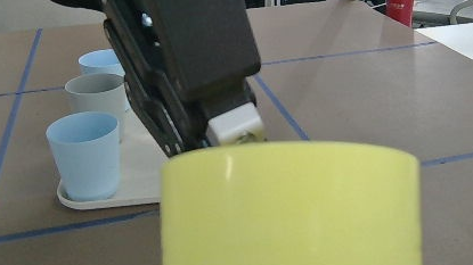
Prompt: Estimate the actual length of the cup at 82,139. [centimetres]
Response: roughly 10.0 centimetres

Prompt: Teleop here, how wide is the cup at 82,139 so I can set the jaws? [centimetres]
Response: roughly 6.8 centimetres

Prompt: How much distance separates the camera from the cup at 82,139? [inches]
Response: roughly 24.0 inches

